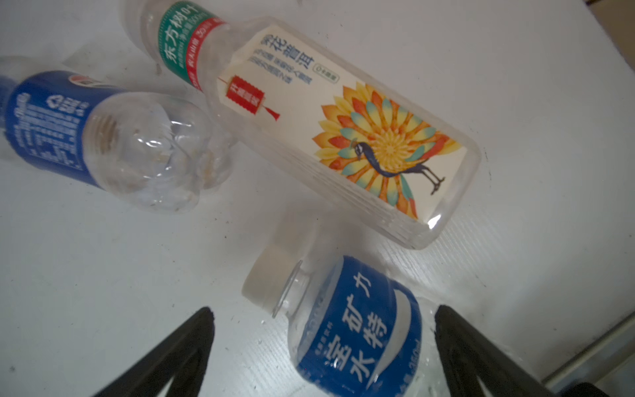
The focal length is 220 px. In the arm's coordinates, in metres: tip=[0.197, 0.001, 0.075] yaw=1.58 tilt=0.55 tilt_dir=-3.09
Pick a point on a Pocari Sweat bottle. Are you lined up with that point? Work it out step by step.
Pocari Sweat bottle: at (362, 348)
Going straight down, the gripper lands at: (324, 309)
Gap right in the image ≈ 0.017 m
Gap up in the image ≈ -0.015 m
Image right, in the arm's axes = (cos(yaw), sin(yaw)) = (cos(1.58), sin(1.58)) = (-0.009, 1.000)
Image up, in the arm's axes = (-sin(yaw), cos(yaw)) = (-1.000, -0.009)
Move = gap right × image right + gap up × image up = 0.017 × (-0.009, 1.000) + (-0.015) × (-1.000, -0.009) = (0.015, 0.017) m
Target = tip + move = (0.197, 0.001) + (0.015, 0.017) = (0.212, 0.018) m
Length of the move = √(0.015² + 0.017²) = 0.023 m
Lined up (within 0.02 m)? 0.023 ≥ 0.02, so no
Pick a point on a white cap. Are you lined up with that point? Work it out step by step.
White cap: at (272, 270)
Going straight down, the gripper lands at: (324, 309)
Gap right in the image ≈ -0.041 m
Gap up in the image ≈ 0.003 m
Image right, in the arm's axes = (cos(yaw), sin(yaw)) = (cos(1.58), sin(1.58)) = (-0.009, 1.000)
Image up, in the arm's axes = (-sin(yaw), cos(yaw)) = (-1.000, -0.009)
Move = gap right × image right + gap up × image up = -0.041 × (-0.009, 1.000) + 0.003 × (-1.000, -0.009) = (-0.003, -0.041) m
Target = tip + move = (0.197, 0.001) + (-0.003, -0.041) = (0.194, -0.040) m
Length of the move = √((-0.003)² + (-0.041)²) = 0.041 m
Lined up (within 0.02 m)? 0.041 ≥ 0.02, so no
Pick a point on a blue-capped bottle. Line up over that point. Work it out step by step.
Blue-capped bottle: at (137, 144)
Going straight down, the gripper lands at: (324, 309)
Gap right in the image ≈ -0.097 m
Gap up in the image ≈ 0.076 m
Image right, in the arm's axes = (cos(yaw), sin(yaw)) = (cos(1.58), sin(1.58)) = (-0.009, 1.000)
Image up, in the arm's axes = (-sin(yaw), cos(yaw)) = (-1.000, -0.009)
Move = gap right × image right + gap up × image up = -0.097 × (-0.009, 1.000) + 0.076 × (-1.000, -0.009) = (-0.075, -0.098) m
Target = tip + move = (0.197, 0.001) + (-0.075, -0.098) = (0.122, -0.097) m
Length of the move = √((-0.075)² + (-0.098)²) = 0.123 m
Lined up before moving (within 0.02 m)? 0.123 ≥ 0.02, so no
